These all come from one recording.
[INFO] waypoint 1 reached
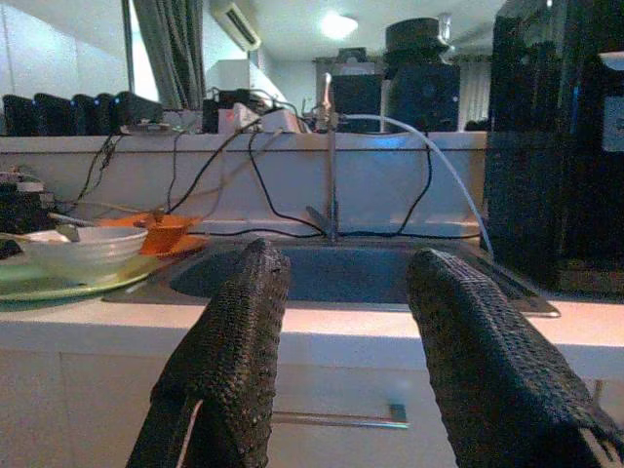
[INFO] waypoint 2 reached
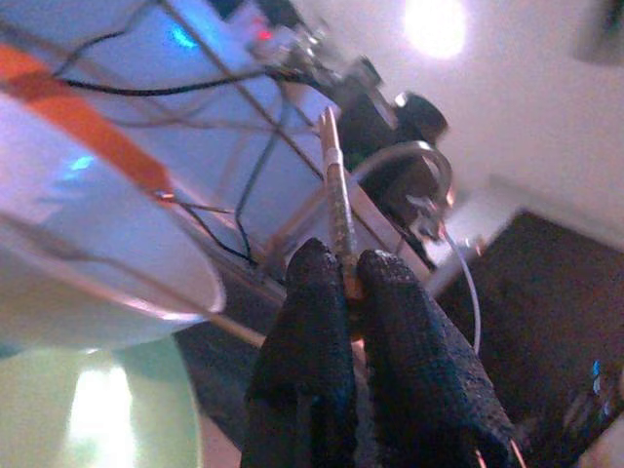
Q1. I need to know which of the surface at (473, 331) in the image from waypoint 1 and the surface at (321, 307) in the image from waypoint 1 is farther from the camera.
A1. Farther: the surface at (321, 307) in the image from waypoint 1

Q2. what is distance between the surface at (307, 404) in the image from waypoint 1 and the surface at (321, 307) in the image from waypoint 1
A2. Somewhere around 10.7cm.

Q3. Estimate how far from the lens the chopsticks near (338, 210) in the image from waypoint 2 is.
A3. 11.6cm, roughly.

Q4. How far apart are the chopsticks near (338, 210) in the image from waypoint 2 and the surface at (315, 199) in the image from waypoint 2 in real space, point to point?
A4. approx 55.1cm

